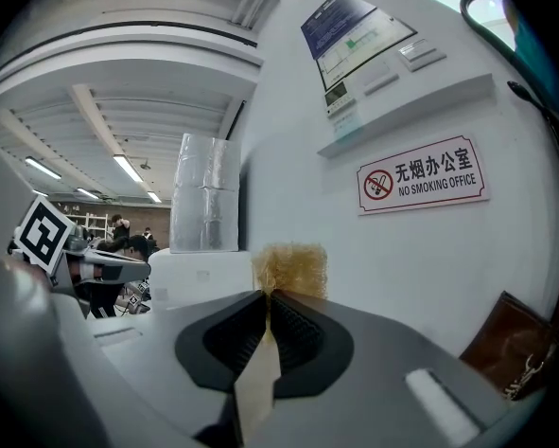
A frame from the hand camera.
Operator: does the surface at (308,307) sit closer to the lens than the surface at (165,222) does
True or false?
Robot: true
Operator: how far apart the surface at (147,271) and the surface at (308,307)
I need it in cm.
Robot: 23
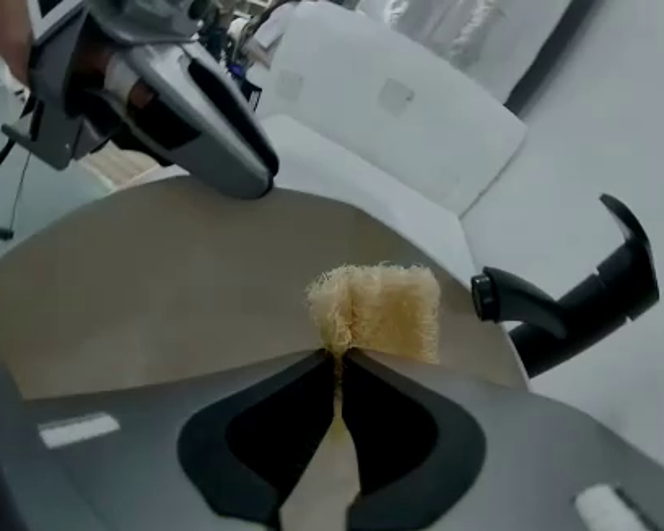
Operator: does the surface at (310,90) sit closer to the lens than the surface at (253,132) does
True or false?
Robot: false
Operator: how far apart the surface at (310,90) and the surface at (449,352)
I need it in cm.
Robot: 49
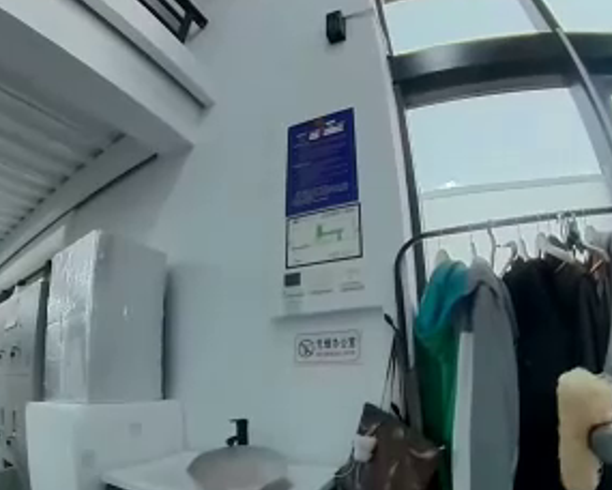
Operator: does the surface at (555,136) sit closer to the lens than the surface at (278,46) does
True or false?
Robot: true
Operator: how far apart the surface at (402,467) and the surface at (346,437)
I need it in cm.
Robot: 33
